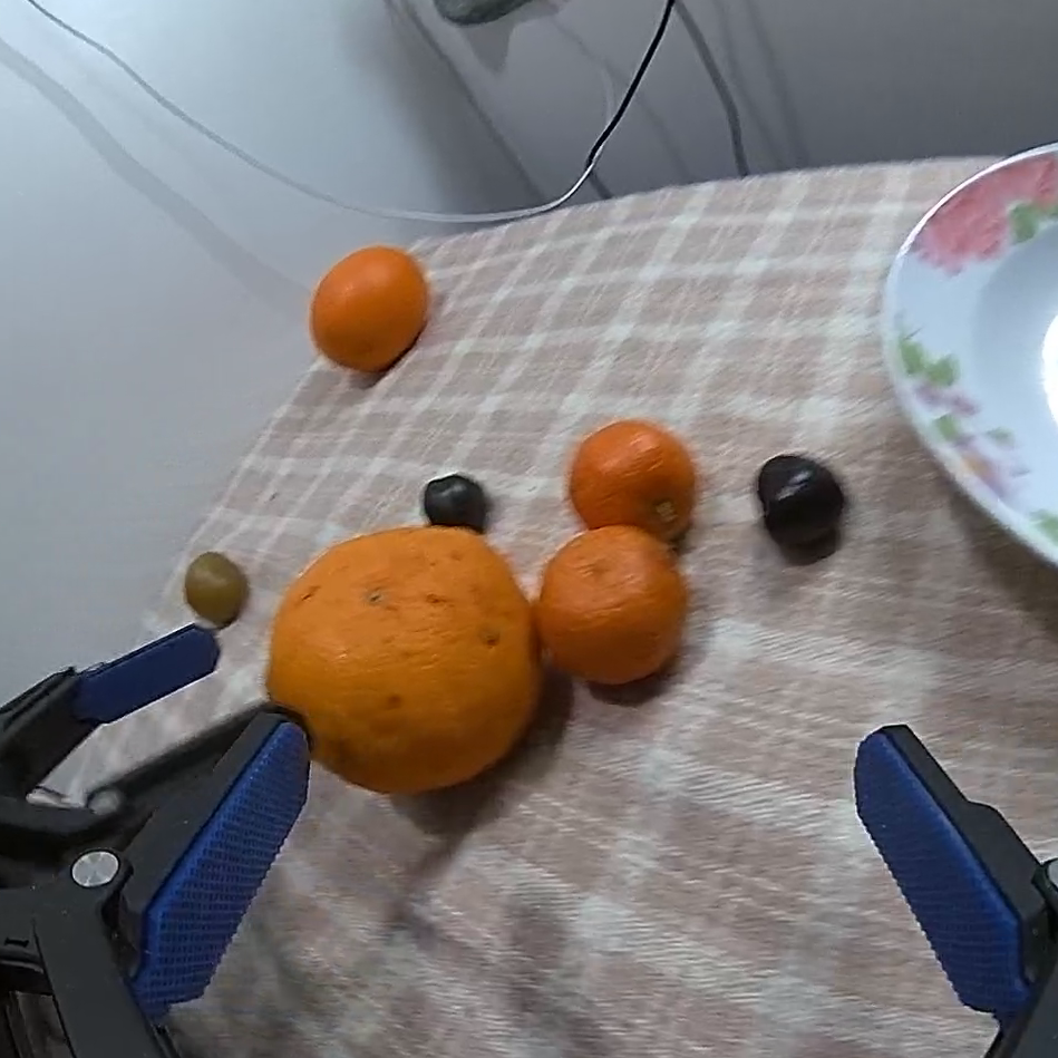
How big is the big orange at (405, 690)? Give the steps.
Real size: about 6.7 cm
Endpoints: (376, 533), (424, 791)
Size in the image = sqrt((424 - 376)^2 + (791 - 533)^2) = 262 px
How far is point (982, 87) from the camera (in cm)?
30.2
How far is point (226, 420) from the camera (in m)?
0.41
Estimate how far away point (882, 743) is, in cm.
10.1
